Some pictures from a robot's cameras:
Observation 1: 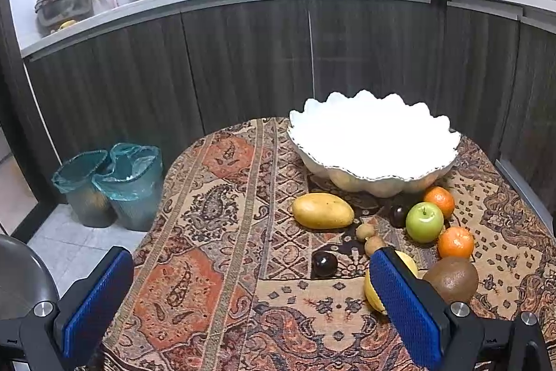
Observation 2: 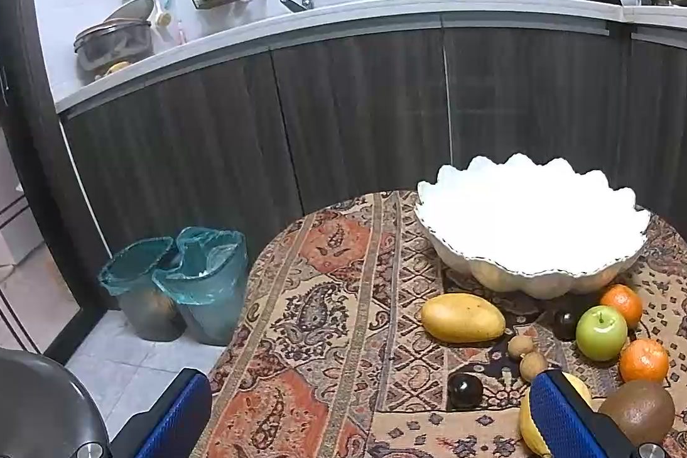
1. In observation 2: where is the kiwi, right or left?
right
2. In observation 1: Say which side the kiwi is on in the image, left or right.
right
